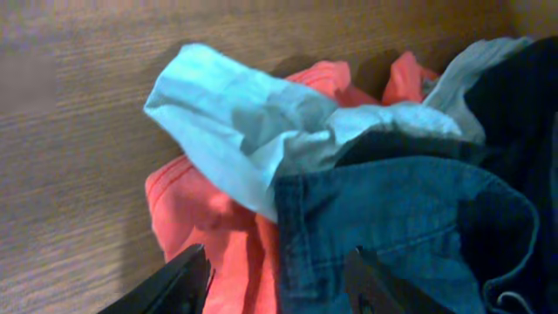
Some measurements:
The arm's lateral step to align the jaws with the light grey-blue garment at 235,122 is 2.4 cm to the left.
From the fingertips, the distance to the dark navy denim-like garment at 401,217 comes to 7.4 cm.
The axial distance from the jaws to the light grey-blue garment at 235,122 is 8.3 cm.
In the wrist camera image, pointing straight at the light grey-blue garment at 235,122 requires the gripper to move up.
